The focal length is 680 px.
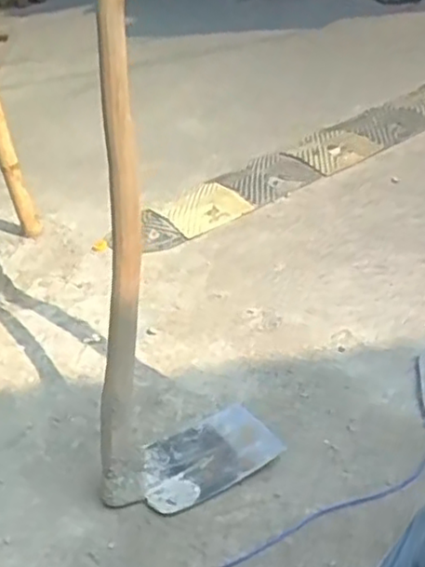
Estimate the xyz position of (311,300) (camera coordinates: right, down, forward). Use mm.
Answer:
(222, 38, 1535)

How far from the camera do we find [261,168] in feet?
7.360

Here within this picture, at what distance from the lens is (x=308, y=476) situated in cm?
104.3

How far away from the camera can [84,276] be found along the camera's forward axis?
1.939 metres

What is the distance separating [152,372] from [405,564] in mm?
1159

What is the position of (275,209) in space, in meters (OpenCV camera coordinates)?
(0.189, -0.222, 2.048)

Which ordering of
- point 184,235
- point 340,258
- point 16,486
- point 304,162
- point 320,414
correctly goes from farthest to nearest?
point 304,162 → point 184,235 → point 340,258 → point 320,414 → point 16,486

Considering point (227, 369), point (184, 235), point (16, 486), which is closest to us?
point (16, 486)

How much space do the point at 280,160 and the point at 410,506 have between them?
1.519 m

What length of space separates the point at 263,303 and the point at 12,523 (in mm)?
756

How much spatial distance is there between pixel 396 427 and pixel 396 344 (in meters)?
0.217

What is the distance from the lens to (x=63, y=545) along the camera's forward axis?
3.153ft

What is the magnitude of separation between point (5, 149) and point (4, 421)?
1.257m

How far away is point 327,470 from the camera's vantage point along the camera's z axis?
3.471 feet

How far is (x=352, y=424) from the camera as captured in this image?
3.773ft

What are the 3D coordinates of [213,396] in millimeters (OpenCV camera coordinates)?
(2, 213, 1281)

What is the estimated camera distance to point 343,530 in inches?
37.39

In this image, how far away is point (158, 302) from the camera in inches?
67.48

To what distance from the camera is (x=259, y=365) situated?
1.349 meters

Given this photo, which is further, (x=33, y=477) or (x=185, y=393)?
(x=185, y=393)

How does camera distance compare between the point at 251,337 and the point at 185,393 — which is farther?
the point at 251,337

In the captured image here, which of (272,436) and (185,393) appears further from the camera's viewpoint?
(185,393)

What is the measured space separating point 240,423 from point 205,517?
201mm
